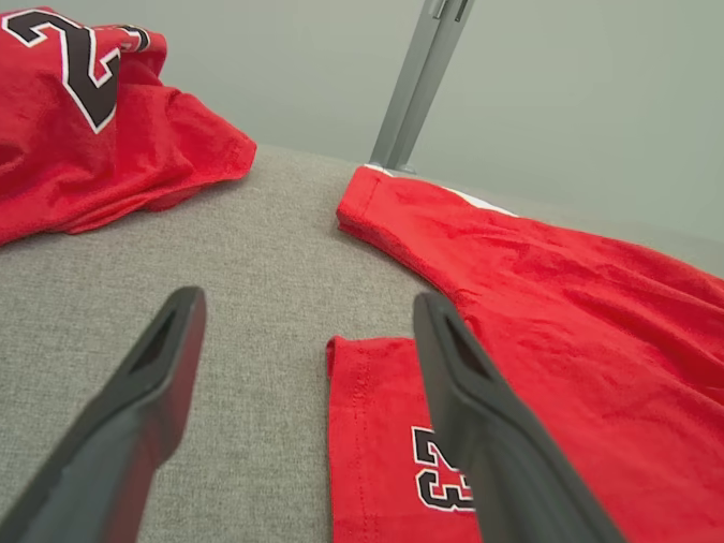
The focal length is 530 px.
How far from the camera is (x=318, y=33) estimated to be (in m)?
0.67

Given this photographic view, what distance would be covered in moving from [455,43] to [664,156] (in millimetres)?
403

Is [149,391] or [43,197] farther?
[43,197]

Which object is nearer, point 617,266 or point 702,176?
point 617,266

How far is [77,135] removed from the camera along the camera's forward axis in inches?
9.50

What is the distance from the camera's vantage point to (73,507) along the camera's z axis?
2.35 inches

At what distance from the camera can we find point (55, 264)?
225 mm

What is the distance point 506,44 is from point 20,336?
717mm

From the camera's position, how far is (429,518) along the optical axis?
0.632 feet

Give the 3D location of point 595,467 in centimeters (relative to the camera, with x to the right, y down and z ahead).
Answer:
(10.0, 8.4, 23.7)

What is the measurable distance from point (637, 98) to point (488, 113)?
21.9 cm

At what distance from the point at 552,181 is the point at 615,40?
0.709ft

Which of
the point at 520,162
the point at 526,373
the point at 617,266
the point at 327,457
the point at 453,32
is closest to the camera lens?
the point at 327,457

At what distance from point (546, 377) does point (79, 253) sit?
23.6cm

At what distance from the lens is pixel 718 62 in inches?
31.53

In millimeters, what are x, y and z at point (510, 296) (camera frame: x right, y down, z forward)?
(85, 15, 321)

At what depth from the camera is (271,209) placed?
1.074ft

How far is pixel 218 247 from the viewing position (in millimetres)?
276

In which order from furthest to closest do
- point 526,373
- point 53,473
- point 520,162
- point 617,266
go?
1. point 520,162
2. point 617,266
3. point 526,373
4. point 53,473

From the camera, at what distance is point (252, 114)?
2.319 ft

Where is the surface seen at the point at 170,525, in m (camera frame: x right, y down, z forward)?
(-0.062, 0.083, 0.162)

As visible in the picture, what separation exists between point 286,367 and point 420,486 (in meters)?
0.07
